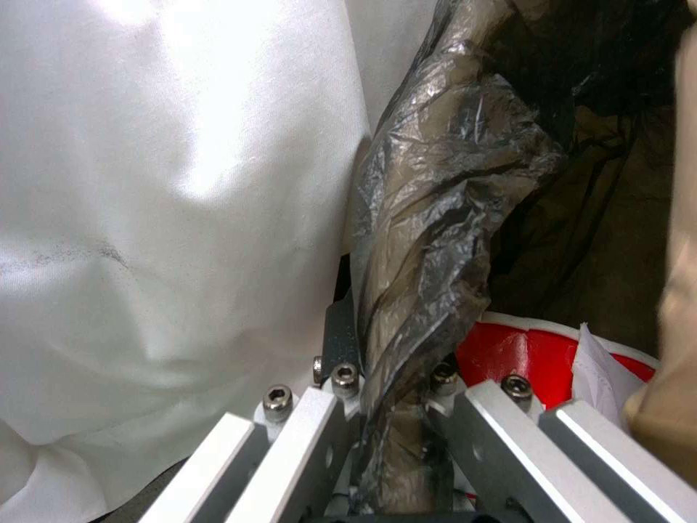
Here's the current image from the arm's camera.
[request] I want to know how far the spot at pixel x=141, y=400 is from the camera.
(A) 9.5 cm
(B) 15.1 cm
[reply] (B) 15.1 cm
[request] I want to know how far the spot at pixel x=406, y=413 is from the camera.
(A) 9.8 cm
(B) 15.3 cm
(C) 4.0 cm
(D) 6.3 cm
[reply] (A) 9.8 cm
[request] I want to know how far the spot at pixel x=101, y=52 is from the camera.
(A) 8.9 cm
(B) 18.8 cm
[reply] (A) 8.9 cm
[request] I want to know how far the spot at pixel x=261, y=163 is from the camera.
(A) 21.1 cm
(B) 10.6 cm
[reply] (B) 10.6 cm
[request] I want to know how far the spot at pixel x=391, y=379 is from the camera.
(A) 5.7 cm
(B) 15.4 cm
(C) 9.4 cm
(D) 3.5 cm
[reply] (C) 9.4 cm
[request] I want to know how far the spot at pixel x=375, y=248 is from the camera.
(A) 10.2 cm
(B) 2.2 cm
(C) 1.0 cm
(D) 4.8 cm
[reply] (A) 10.2 cm
